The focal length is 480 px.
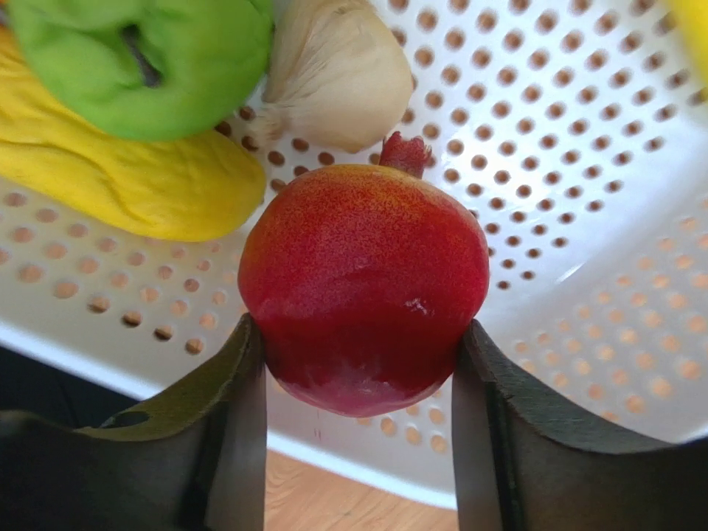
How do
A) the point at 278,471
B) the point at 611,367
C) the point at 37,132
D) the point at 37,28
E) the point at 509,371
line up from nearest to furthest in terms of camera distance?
the point at 509,371 < the point at 37,28 < the point at 37,132 < the point at 611,367 < the point at 278,471

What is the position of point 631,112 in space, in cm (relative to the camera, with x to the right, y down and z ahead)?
(10.6, -5.9, 17.8)

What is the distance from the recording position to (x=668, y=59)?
0.548ft

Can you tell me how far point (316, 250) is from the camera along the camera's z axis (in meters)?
0.113

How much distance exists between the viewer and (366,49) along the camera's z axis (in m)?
0.139

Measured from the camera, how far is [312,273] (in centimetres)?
11.3

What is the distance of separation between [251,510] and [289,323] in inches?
1.69

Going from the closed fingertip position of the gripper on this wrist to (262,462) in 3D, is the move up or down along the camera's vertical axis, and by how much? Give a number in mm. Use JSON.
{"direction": "down", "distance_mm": 20}

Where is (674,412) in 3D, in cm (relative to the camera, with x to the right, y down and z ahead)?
(11.3, 5.2, 16.3)

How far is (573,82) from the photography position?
17.5 cm

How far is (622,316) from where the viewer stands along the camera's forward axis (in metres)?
0.196

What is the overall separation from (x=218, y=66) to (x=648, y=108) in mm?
156

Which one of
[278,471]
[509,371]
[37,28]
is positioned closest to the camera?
[509,371]

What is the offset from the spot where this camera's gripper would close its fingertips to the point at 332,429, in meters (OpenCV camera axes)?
(-0.012, 0.041, 0.031)

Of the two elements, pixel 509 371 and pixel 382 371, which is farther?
pixel 382 371

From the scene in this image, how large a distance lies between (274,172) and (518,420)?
0.156 meters

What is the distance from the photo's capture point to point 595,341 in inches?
7.95

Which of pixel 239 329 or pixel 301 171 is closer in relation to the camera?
pixel 239 329

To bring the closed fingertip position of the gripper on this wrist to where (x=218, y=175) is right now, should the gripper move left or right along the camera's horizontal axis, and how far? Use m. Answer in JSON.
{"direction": "left", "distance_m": 0.052}

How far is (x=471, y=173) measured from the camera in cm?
19.7

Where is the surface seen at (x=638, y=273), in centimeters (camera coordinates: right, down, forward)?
(12.0, 0.3, 19.7)

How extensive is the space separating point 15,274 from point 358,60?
0.425ft

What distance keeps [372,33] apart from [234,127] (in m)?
0.075

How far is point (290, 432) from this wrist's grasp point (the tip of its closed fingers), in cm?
5.2

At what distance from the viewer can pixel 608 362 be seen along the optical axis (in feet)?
0.632

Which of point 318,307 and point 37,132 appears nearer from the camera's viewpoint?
point 318,307

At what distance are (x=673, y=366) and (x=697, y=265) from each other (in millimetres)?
40
